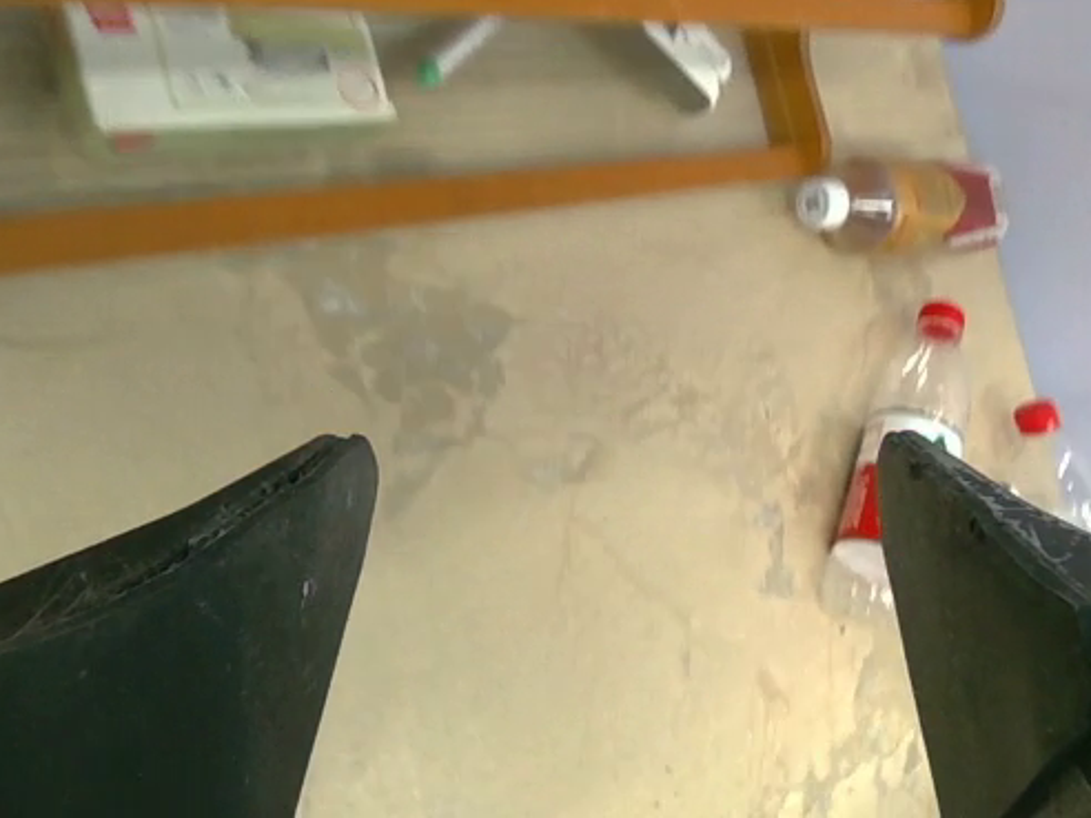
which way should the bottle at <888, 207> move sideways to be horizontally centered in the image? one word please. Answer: left
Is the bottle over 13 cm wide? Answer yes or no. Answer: no
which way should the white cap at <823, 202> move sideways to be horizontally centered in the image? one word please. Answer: left
